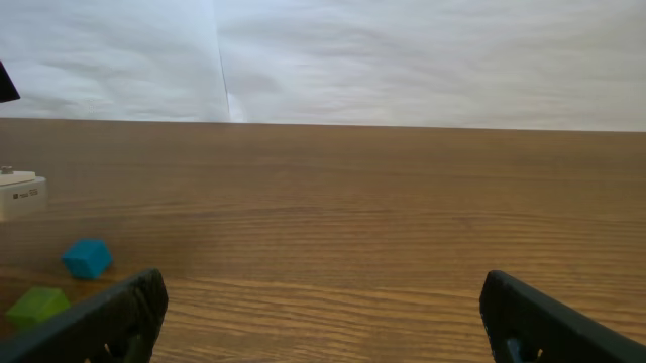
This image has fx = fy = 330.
Want the small green plastic cube at pixel x=43, y=301 closer to the image centre? Push it from which side, left or right?
Left.
Coming at the small green plastic cube at pixel x=43, y=301 from the side opposite the gripper: is that from the left or right in the image?
Left.
